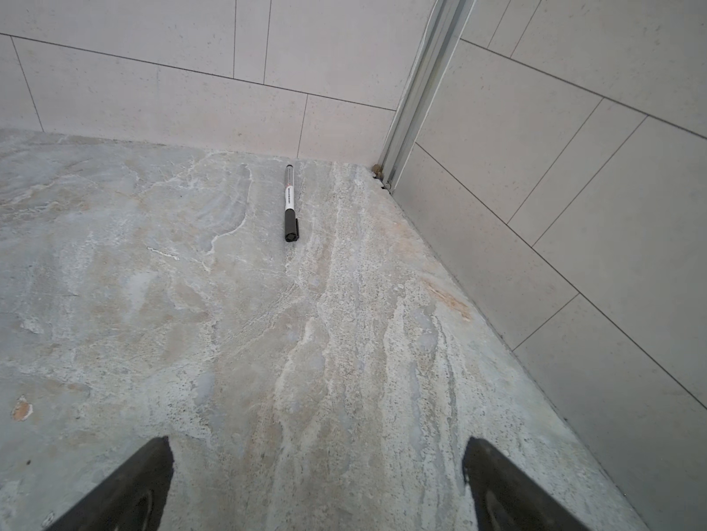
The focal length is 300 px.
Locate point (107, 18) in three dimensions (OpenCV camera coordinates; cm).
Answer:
(-25.3, -23.7, 28.7)

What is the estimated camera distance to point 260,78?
368mm

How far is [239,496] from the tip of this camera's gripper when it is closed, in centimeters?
8.3

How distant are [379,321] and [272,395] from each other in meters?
0.107

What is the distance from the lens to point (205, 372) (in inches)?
6.86

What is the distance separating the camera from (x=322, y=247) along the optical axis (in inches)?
11.88

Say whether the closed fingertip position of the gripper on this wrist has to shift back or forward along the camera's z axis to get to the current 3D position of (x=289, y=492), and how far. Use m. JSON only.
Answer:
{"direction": "forward", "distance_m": 0.055}

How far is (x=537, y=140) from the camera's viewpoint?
12.39 inches

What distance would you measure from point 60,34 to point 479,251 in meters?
0.496

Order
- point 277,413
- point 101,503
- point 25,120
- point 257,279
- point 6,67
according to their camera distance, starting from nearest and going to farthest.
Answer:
1. point 101,503
2. point 277,413
3. point 257,279
4. point 6,67
5. point 25,120

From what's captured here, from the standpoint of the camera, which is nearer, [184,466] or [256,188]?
[184,466]

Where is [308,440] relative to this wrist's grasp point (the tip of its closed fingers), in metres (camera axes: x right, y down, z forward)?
(-0.015, 0.040, 0.076)

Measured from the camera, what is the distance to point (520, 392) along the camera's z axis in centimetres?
24.8

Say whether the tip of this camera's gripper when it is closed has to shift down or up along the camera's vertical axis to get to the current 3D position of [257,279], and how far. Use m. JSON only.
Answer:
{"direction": "up", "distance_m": 0.043}

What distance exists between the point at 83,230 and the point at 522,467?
1.199 ft

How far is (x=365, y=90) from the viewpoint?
429 millimetres

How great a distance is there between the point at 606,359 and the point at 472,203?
19.1 cm

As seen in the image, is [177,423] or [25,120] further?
[25,120]

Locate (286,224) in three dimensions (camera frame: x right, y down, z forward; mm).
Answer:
(-70, -39, 299)

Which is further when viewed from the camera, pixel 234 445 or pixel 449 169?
pixel 449 169

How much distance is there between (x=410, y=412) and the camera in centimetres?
20.2

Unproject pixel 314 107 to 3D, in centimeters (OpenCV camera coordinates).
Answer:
(-5.7, -20.2, 41.5)

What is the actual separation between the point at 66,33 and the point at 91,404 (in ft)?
1.168

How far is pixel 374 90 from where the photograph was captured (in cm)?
43.6

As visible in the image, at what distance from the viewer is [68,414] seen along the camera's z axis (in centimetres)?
13.6

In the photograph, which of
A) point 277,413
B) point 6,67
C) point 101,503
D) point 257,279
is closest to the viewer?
point 101,503

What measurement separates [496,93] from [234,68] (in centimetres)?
30.1
